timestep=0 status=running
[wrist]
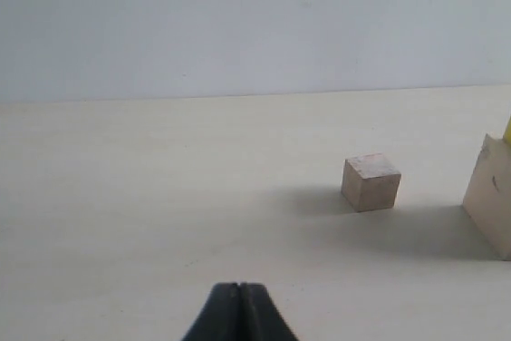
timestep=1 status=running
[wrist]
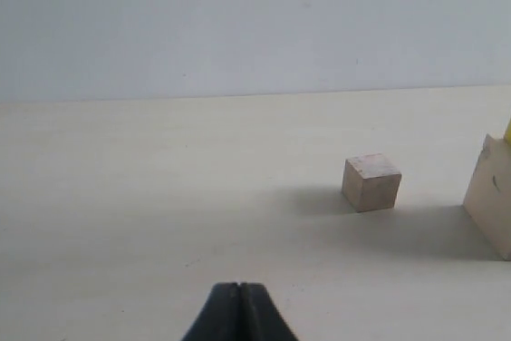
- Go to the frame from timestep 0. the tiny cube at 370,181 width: 0.05 m
